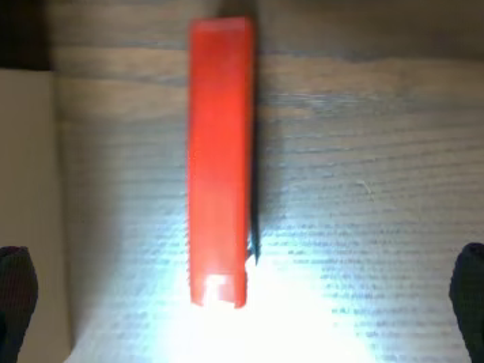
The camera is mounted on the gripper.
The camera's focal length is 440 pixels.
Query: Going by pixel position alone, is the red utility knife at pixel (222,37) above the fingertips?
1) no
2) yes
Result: 2) yes
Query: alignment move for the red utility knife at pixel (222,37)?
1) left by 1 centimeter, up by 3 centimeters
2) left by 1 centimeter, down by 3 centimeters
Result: 1) left by 1 centimeter, up by 3 centimeters
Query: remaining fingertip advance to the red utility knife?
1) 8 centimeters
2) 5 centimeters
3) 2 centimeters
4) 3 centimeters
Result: 1) 8 centimeters
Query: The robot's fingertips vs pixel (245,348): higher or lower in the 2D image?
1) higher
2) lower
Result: 1) higher
